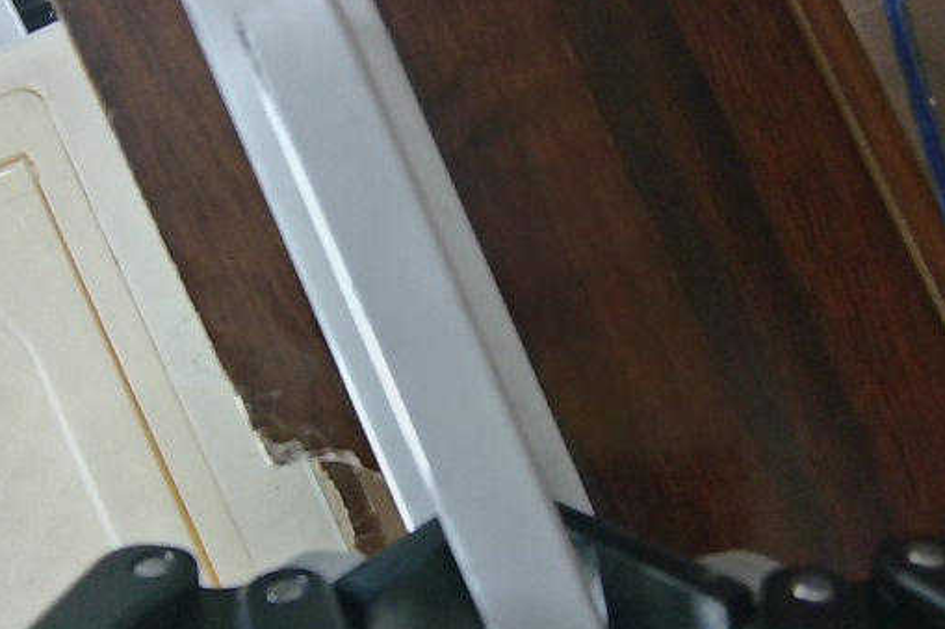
gripper has to go right for the handle near x=390, y=334?
Answer:
Nope
How much distance separates the camera from the handle near x=390, y=334 (mm)?
Answer:
123 millimetres
Where is the handle near x=390, y=334 vertically relative to where my hand is pointing, in the wrist camera image (mm)?
Answer:
Up 37 millimetres
